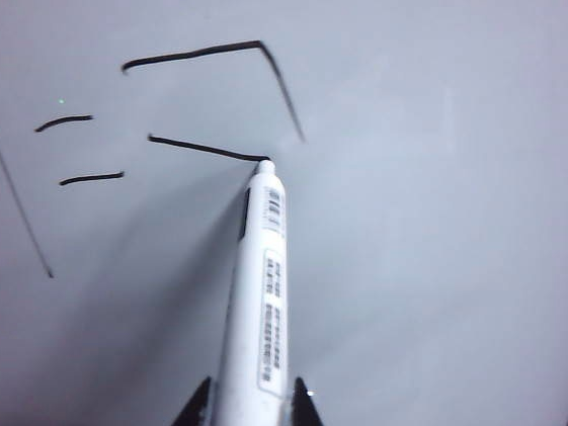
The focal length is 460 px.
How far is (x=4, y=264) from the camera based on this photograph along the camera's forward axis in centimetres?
27.3

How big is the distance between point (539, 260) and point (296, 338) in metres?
0.126

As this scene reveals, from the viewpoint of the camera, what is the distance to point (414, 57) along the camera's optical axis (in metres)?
0.155

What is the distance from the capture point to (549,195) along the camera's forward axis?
17.1 cm

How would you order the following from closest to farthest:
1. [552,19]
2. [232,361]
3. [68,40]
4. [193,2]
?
[232,361] < [552,19] < [193,2] < [68,40]

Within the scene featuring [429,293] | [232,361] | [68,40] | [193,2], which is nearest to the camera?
[232,361]

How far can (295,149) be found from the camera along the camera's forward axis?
0.610 feet

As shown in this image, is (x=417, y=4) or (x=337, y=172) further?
(x=337, y=172)

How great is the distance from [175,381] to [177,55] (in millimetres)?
211

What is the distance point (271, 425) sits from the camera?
0.084 meters

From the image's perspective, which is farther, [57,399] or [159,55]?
[57,399]

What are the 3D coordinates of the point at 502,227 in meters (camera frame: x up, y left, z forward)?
(-0.006, -0.088, 0.183)

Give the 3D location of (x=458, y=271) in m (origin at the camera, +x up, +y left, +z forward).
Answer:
(-0.026, -0.076, 0.200)

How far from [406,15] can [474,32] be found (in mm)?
22

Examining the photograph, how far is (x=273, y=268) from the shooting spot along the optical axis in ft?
0.409

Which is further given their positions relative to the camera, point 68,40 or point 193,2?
point 68,40

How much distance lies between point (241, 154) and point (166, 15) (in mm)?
59

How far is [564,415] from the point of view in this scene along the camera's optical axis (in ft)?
0.765

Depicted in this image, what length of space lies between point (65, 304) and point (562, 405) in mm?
279

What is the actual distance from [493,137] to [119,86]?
146mm

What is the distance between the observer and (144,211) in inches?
8.84

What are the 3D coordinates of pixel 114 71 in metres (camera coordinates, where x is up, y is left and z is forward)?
(0.057, 0.067, 0.186)

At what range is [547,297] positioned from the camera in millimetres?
196
